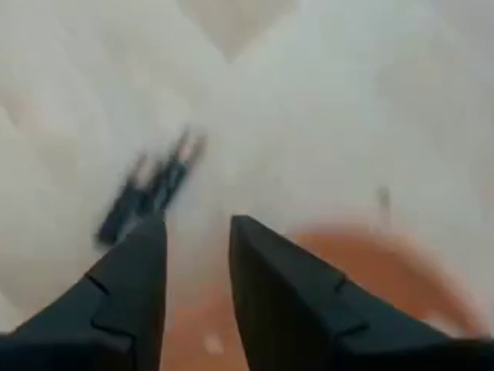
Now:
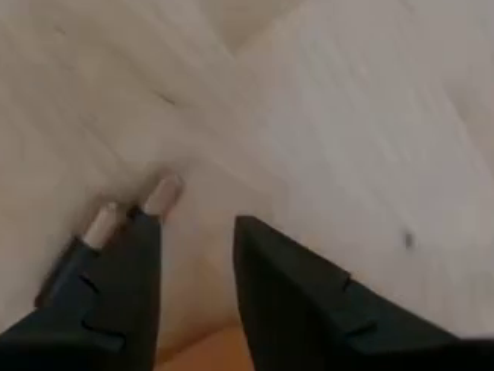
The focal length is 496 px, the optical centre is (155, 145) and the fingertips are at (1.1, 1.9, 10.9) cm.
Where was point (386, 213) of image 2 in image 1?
[361, 172]
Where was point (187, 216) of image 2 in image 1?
[207, 169]
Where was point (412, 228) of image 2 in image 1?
[387, 188]
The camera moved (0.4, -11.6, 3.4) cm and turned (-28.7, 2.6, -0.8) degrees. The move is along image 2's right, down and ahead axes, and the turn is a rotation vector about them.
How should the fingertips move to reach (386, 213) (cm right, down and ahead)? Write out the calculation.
In image 1: (361, 172)
Lens distortion: small
With the camera's turn undone = (361, 172) rotated by (28.7, -2.6, 0.8) degrees = (356, -87)
Shift in y = -87 - 213 = -300 px
Pixels from centre = -87 - 145 = -232 px
Depth = (focal length × move down - pixels from centre × move ahead) / shift = (496 × (-11.6) - (-232) × 3.4) / (-300) = (-5753.6 - (-788.8)) / (-300) = -4964.8 / (-300) = 16.5 cm
Right of the camera = (x - centre x) × depth / focal length = (386 - 155) × 16.5 / 496 = 7.7 cm
Down from the camera = (y - centre y) × depth / focal length = (213 - 145) × 16.5 / 496 = 2.3 cm
Offset = (right, down, depth) - fingertips = (7.7, 2.3, 16.5) - (1.1, 1.9, 10.9) = (6.6, 0.4, 5.6) cm
Would the fingertips close on that exact spot? no
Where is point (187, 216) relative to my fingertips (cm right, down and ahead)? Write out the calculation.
In image 1: (207, 169)
Lens distortion: small
With the camera's turn undone = (207, 169) rotated by (28.7, -2.6, 0.8) degrees = (190, -95)
Shift in y = -95 - 216 = -311 px
Pixels from centre = -95 - 145 = -240 px
Depth = (focal length × move down - pixels from centre × move ahead) / shift = (496 × (-11.6) - (-240) × 3.4) / (-311) = (-5753.6 - (-816)) / (-311) = -4937.6 / (-311) = 15.9 cm
Right of the camera = (x - centre x) × depth / focal length = (187 - 155) × 15.9 / 496 = 1.0 cm
Down from the camera = (y - centre y) × depth / focal length = (216 - 145) × 15.9 / 496 = 2.3 cm
Offset = (right, down, depth) - fingertips = (1.0, 2.3, 15.9) - (1.1, 1.9, 10.9) = (-0.1, 0.4, 5.0) cm
Would the fingertips close on that exact spot? no
